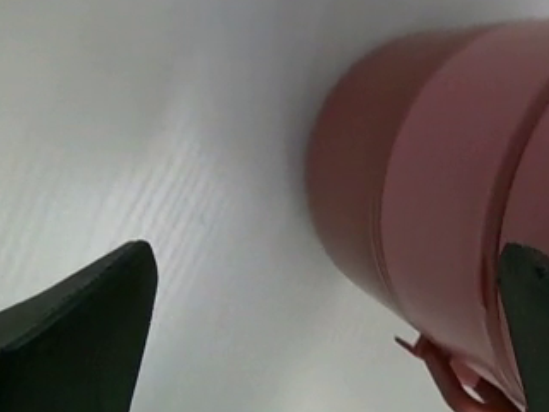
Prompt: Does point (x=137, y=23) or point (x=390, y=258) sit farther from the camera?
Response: Point (x=137, y=23)

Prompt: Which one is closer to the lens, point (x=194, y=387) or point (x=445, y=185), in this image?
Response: Point (x=445, y=185)

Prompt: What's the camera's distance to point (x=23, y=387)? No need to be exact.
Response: ~0.09 metres

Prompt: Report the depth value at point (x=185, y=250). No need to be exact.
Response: ~0.32 metres

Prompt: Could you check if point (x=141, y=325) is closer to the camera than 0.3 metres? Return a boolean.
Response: True

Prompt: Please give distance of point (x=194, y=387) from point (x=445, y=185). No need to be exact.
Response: ~0.19 metres

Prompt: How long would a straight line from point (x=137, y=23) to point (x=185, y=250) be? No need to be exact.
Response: ~0.11 metres

